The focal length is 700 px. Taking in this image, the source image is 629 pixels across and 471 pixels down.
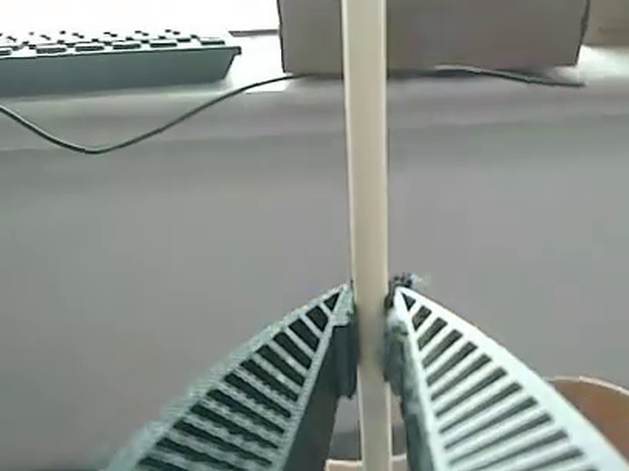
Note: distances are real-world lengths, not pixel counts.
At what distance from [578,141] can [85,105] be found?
0.32 meters

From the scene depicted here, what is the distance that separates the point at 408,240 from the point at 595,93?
158 mm

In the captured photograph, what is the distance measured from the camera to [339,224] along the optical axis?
47.4 cm

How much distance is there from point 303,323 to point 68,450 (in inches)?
17.71

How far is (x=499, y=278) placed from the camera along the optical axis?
1.661ft

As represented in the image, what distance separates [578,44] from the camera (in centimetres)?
40.8

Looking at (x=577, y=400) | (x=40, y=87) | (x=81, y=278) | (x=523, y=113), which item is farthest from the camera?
(x=81, y=278)

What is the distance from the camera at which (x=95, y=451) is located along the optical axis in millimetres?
524

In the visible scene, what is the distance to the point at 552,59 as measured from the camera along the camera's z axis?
1.347 ft

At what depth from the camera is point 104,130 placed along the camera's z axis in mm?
392

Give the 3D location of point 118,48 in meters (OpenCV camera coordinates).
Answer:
(-0.110, -0.105, 0.400)

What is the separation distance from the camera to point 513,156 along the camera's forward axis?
1.528 ft

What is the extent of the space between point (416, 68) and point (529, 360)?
0.848 ft

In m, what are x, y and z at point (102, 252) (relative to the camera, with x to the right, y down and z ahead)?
(-0.135, 0.010, 0.464)

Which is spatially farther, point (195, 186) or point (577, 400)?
point (195, 186)

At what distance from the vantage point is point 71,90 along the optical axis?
0.40 meters

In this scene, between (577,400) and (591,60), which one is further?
(591,60)

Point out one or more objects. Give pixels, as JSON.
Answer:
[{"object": "single held chopstick", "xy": [362, 60]}]
